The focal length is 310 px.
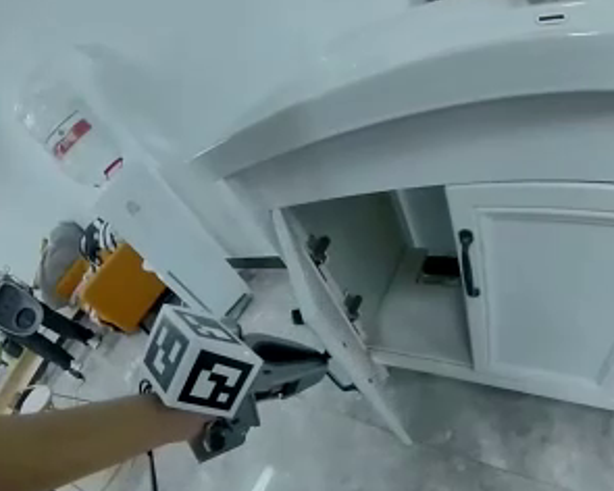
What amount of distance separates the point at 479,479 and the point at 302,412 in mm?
595

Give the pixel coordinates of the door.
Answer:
(334, 308)

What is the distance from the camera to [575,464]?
45.5cm

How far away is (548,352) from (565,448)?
0.344 metres

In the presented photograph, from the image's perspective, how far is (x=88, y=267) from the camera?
2.796 meters

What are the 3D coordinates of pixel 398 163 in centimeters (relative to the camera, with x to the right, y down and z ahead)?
(10.5, -9.9, 37.4)

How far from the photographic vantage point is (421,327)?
0.731 m

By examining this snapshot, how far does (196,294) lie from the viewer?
152.7 centimetres

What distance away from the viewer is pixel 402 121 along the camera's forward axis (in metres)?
0.334

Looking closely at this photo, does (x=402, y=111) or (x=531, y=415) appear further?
(x=531, y=415)

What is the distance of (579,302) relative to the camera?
0.344 meters

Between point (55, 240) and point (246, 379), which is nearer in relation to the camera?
point (246, 379)

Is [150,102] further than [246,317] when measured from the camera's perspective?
No

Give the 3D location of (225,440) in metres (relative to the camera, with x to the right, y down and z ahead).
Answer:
(-0.090, 0.199, 0.282)

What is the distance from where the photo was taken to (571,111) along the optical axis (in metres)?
0.233

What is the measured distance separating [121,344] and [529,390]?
100.06 inches

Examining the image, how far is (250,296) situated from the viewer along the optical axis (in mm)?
1664

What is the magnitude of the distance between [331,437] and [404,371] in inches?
12.22
